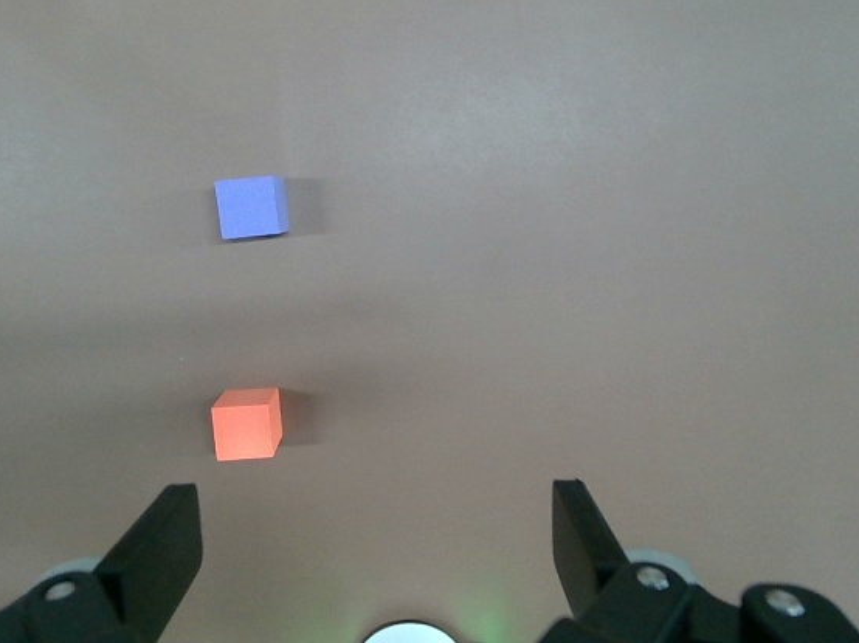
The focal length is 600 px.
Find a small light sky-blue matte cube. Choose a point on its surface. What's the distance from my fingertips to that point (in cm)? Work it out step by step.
Where the fingertips would meet: pixel (376, 491), depth ≈ 16.4 cm
Small light sky-blue matte cube: pixel (251, 205), depth ≈ 61.6 cm
Ahead = object depth - fingertip depth = 61.6 - 16.4 = 45.2 cm
Right of the fingertips ≈ -15.8 cm
Down from the fingertips ≈ -13.0 cm
Distance = √(ahead² + right² + down²) = √(45.2² + (-15.8)² + (-13.0)²) = 49.6 cm
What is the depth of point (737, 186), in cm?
67.8
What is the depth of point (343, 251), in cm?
68.3
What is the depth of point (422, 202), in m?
0.676
